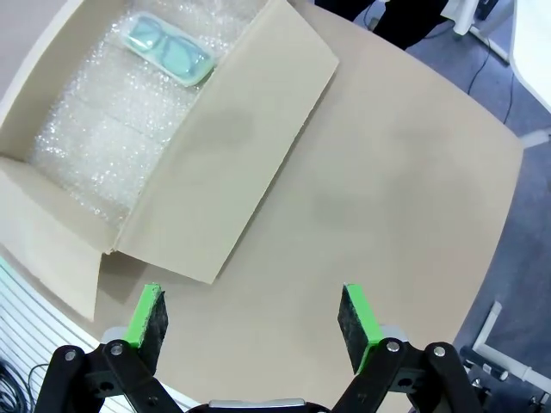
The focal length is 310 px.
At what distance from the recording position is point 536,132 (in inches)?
25.33

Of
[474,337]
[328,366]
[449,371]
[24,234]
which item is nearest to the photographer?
[449,371]

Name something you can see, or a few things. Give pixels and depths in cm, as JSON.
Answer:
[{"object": "green case", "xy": [168, 50], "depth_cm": 36.3}]

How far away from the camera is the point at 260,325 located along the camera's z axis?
0.383m

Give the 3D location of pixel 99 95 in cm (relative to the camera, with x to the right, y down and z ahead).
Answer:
(-25.7, -17.1, 38.1)

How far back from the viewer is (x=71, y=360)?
7.7cm

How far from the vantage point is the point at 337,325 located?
1.264 ft

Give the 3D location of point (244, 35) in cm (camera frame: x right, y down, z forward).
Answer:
(-3.5, -19.3, 30.1)

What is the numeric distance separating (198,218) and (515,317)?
5.747ft

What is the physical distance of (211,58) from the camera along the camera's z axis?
14.39 inches

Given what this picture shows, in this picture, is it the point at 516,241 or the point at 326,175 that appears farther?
the point at 516,241

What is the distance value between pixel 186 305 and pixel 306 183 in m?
0.220

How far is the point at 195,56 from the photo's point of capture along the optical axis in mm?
363

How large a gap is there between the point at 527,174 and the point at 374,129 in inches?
60.46

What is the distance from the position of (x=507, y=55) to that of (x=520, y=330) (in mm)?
1594

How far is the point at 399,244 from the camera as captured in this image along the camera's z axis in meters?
0.392

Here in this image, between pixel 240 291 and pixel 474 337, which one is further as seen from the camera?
pixel 474 337

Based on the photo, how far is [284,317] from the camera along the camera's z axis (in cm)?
38.4
